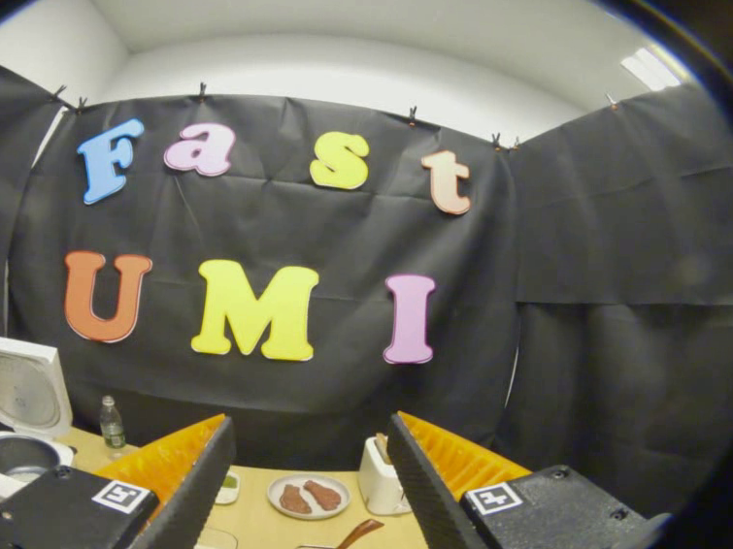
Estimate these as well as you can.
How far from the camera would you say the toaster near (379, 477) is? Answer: approx. 519 millimetres
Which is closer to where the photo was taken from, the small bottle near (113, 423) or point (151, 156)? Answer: the small bottle near (113, 423)
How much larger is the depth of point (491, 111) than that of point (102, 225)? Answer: approx. 657 millimetres
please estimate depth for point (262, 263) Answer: approx. 878 millimetres
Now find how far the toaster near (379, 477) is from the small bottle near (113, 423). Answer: approx. 646 millimetres
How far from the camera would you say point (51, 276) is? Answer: approx. 578 millimetres
